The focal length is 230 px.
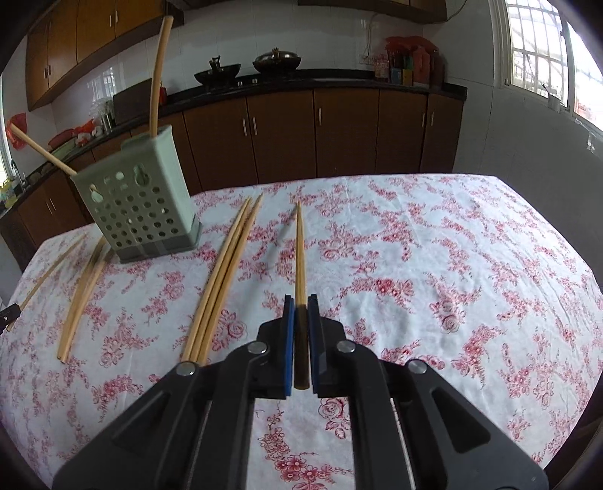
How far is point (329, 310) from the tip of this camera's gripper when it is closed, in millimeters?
72

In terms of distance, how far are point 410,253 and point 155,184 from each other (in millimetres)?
285

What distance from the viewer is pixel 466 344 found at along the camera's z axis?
0.150m

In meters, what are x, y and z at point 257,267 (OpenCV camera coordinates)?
(-0.045, 0.022, 0.239)

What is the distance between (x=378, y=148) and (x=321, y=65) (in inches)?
33.36

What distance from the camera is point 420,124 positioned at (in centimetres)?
128.2

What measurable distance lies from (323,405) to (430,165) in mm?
1854

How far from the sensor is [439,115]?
123.5 centimetres

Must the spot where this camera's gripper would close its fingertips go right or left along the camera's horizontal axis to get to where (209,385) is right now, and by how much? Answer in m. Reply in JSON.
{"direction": "left", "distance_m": 0.031}

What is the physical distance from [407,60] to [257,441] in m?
2.173

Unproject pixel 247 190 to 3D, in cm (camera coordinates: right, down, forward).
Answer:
(-8.7, -9.1, 36.5)

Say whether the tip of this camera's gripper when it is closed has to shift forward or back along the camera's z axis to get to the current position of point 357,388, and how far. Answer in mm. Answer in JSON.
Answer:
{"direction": "back", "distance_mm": 74}

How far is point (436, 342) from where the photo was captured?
0.519ft

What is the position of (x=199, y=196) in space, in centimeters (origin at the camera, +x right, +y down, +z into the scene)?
(-17.1, -8.3, 35.8)

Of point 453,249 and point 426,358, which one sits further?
point 453,249

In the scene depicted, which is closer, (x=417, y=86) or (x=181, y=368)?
(x=181, y=368)

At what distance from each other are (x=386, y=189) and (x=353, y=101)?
1.130 metres

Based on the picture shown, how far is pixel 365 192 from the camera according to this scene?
0.348m

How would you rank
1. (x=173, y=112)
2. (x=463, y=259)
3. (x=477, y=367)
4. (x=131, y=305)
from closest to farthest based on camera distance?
(x=477, y=367) → (x=131, y=305) → (x=463, y=259) → (x=173, y=112)

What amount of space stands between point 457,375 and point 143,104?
7.120ft

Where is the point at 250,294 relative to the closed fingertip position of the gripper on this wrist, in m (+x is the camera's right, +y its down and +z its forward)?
(-0.048, 0.010, 0.082)

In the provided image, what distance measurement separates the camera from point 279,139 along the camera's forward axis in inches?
50.13

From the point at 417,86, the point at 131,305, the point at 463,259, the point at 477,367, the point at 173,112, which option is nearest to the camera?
the point at 477,367

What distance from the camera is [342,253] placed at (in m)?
0.248

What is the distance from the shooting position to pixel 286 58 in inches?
42.39

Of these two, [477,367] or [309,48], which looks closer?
[477,367]

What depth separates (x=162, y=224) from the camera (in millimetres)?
234
